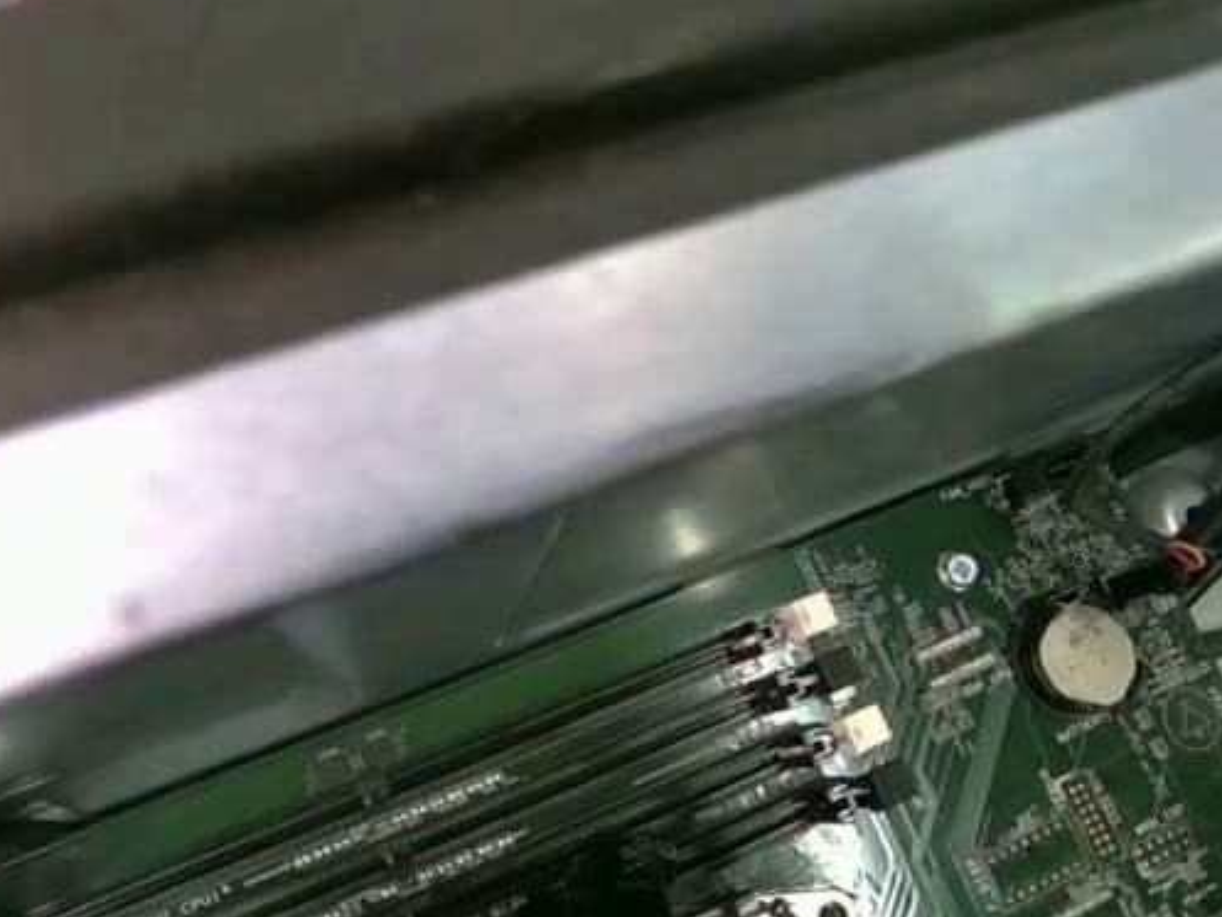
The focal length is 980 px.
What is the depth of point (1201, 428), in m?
0.228
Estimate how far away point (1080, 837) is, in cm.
18.2
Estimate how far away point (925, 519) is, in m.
0.194
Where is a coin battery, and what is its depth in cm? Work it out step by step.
Pixel: (1080, 647)
Opposite edges: (1011, 655), (1137, 655)
Apparent span = 1137 − 1011 = 126 px
Physical span ≈ 2.3 cm
Depth = focal length × physical span / apparent span = 980 × 2.3 / 126 = 17.9 cm
